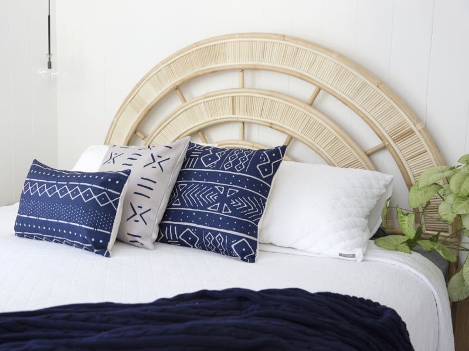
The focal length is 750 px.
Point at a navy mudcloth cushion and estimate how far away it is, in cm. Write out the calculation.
Position in the image: (220, 200)
Edges: (183, 245), (278, 146)
Size in the image = √((278 − 183)² + (245 − 146)²) = 137 px
Real size ≈ 56.9 cm
Depth = focal length × real size ÷ size in the image = 750 × 56.9 ÷ 137 = 311.5 cm
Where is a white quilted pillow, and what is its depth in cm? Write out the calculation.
Position in the image: (323, 209)
Edges: (262, 216), (384, 200)
Size in the image = √((384 − 262)² + (216 − 200)²) = 123 px
Real size ≈ 52.0 cm
Depth = focal length × real size ÷ size in the image = 750 × 52.0 ÷ 123 = 317.1 cm
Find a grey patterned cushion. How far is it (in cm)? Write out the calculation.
Position in the image: (145, 186)
Edges: (135, 245), (153, 145)
Size in the image = √((153 − 135)² + (245 − 145)²) = 102 px
Real size ≈ 42.6 cm
Depth = focal length × real size ÷ size in the image = 750 × 42.6 ÷ 102 = 313.2 cm
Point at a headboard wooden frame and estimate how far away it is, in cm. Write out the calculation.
Position in the image: (278, 103)
Edges: (140, 80), (428, 134)
Size in the image = √((428 − 140)² + (134 − 80)²) = 293 px
Real size ≈ 144.6 cm
Depth = focal length × real size ÷ size in the image = 750 × 144.6 ÷ 293 = 370.1 cm
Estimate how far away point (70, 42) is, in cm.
461.6
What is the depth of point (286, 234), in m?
3.142
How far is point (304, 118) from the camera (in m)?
3.665
